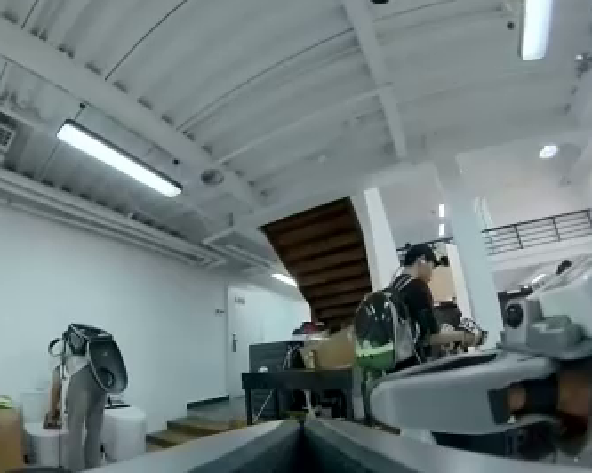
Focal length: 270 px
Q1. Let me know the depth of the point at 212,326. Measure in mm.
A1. It's roughly 3762 mm from the lens.

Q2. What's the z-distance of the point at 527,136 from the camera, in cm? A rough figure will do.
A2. That's 201 cm.

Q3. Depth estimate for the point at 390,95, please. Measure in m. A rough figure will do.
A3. About 1.82 m from the camera.

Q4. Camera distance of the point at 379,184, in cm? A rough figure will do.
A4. 268 cm.

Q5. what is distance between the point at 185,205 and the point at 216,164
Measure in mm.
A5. Close to 773 mm.

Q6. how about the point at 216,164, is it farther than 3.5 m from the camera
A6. No.

